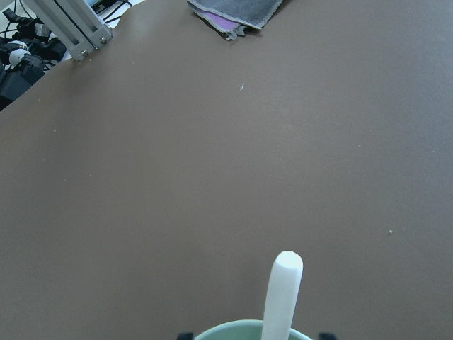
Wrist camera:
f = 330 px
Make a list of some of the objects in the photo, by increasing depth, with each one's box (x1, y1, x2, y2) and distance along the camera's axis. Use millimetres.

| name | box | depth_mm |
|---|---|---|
| white plastic stick | [261, 251, 303, 340] | 222 |
| purple cloth | [198, 8, 239, 31] | 410 |

